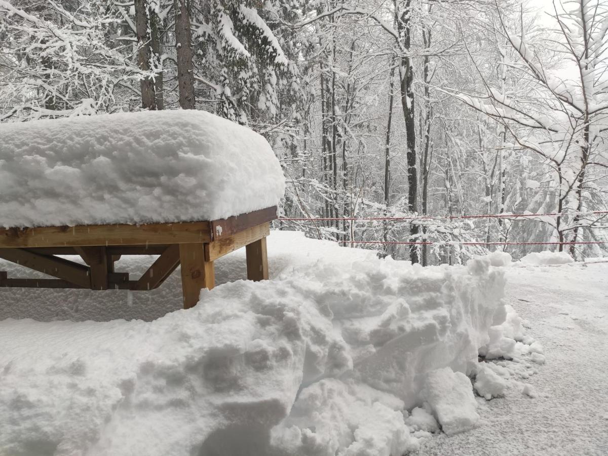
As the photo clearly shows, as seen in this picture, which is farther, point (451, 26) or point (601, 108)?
point (451, 26)

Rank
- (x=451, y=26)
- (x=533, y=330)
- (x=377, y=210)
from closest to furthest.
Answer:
(x=533, y=330) < (x=451, y=26) < (x=377, y=210)

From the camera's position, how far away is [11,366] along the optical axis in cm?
153

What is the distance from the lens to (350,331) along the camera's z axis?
86.1 inches

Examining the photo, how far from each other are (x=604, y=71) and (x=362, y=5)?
5679 mm

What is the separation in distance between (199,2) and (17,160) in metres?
7.28

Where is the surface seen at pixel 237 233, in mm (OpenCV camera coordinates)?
(-437, 38, 2604)

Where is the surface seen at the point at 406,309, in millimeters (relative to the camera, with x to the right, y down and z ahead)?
(593, 470, 2295)

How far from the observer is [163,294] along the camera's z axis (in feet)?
11.6

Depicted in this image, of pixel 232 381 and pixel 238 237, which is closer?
pixel 232 381

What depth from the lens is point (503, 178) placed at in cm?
1462

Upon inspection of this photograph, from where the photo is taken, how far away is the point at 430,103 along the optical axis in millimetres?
13125

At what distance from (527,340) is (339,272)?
1.64 meters

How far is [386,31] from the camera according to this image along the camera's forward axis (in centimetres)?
1038

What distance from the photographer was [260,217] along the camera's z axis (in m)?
3.02

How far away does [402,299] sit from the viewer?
2.35 meters

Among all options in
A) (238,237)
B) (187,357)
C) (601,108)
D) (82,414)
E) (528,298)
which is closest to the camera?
(82,414)

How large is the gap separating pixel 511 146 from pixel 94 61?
317 inches

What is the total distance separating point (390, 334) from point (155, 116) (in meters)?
1.72

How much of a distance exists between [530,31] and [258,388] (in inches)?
604

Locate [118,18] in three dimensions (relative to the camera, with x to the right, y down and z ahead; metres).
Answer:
(-3.79, -4.29, 8.12)

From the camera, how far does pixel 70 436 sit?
1283 millimetres

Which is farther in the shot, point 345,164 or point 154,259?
point 345,164
